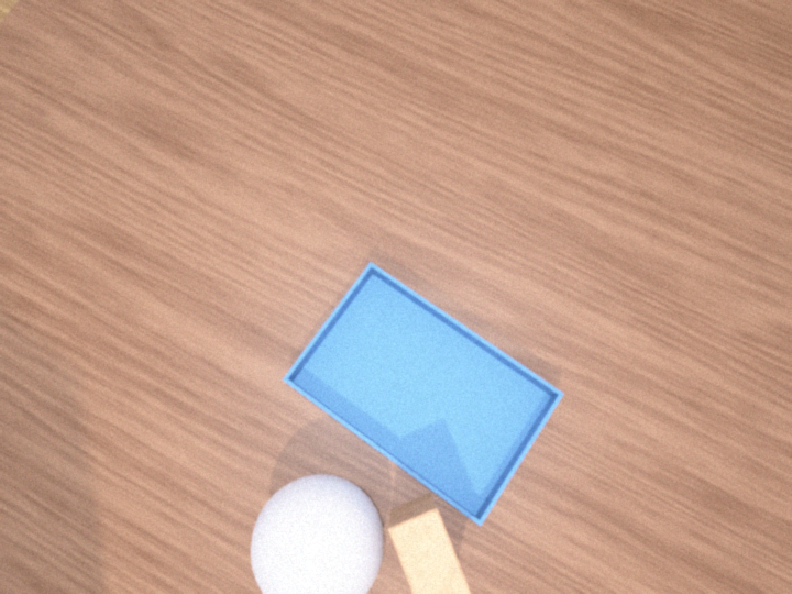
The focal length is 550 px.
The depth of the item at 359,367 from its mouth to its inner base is 0.014 metres.
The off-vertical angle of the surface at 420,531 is 90°.
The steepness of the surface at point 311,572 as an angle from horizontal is 9°.
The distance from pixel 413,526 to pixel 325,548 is 0.035 metres.
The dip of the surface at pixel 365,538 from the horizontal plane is 52°.
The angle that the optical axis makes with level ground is 77°.
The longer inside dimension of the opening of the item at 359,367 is 0.111 metres.
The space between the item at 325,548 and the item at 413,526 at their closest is 0.004 metres.
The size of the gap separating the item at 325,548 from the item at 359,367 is 0.019 metres.
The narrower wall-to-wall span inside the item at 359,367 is 0.069 metres.
